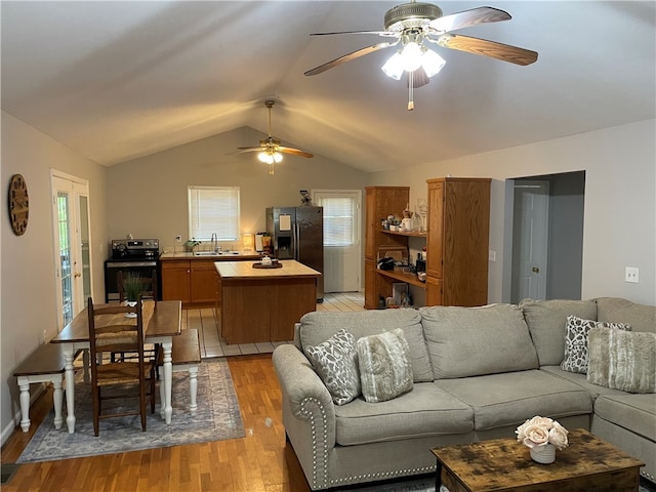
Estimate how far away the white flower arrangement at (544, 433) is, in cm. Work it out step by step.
Endpoints: (514, 431), (568, 434)
Real size ≈ 24.8 cm
Apparent size = √((568 − 514)² + (434 − 431)²) = 54 px
Focal length ≈ 480 px
Distance = focal length × real size / apparent size = 480 × 24.8 / 54 = 220.4 cm
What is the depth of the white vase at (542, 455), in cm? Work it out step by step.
Endpoints: (529, 453), (556, 453)
Real size ≈ 12.4 cm
Apparent size = 556 − 529 = 27 px
Distance = focal length × real size / apparent size = 480 × 12.4 / 27 = 220.4 cm
